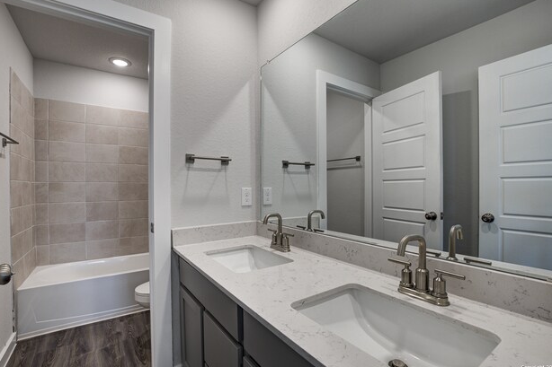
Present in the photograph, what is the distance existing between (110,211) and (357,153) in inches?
113

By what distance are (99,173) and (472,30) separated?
10.8ft

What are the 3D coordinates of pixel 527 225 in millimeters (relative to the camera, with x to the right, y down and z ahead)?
(694, 117, 736)

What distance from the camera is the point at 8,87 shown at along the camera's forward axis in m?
1.90

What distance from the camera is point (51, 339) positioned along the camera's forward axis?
2.01 meters

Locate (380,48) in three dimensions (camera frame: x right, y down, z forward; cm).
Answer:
(43, -56, 110)

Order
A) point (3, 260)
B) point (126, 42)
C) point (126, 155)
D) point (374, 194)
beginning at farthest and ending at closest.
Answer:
point (126, 155), point (126, 42), point (3, 260), point (374, 194)

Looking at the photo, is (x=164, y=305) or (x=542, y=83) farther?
(x=164, y=305)

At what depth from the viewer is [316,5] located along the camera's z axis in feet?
4.61

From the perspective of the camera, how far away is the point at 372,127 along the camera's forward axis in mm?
1120

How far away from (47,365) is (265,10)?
2.78 m

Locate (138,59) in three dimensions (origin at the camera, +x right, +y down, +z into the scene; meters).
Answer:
(-1.39, -1.25, 2.63)

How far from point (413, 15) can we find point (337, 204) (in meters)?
0.83

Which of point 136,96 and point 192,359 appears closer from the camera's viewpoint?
point 192,359

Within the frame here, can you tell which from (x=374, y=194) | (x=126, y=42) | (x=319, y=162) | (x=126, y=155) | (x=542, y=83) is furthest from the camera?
(x=126, y=155)

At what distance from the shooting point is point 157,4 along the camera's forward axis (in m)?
1.47

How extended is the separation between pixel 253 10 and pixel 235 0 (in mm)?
143

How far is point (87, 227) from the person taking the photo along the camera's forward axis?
2.81 m

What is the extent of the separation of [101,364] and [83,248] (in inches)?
59.1

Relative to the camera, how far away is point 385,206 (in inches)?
42.7

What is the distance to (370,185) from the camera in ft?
3.72

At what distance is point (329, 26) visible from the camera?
52.4 inches

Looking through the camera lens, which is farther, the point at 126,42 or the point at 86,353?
the point at 126,42
